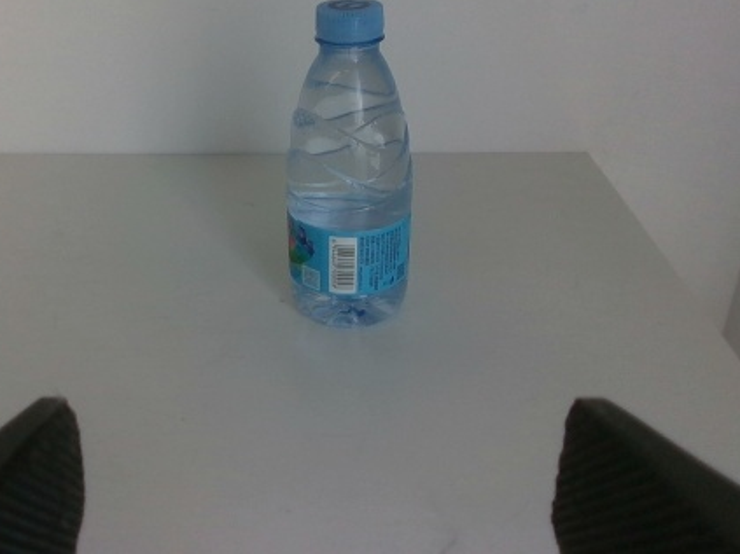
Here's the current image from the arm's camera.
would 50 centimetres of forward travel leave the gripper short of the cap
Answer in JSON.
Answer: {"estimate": false}
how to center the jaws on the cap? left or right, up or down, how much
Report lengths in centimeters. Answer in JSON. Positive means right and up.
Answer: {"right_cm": 2.3, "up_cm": 4.5}
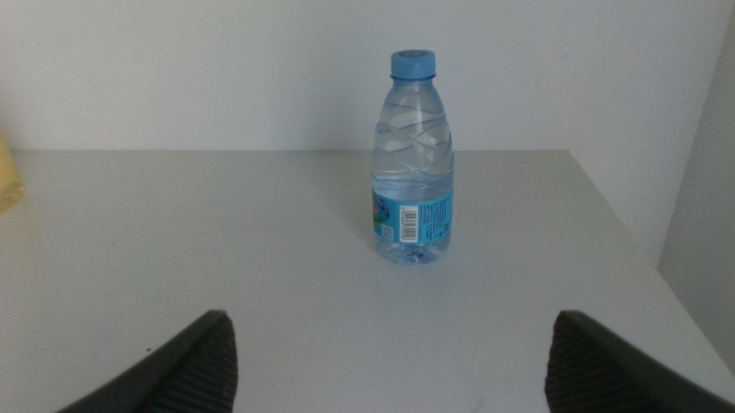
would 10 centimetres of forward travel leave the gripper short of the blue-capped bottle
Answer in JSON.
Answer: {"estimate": true}
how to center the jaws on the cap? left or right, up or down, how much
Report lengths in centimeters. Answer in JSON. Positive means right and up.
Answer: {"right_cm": 2.3, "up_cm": 4.4}
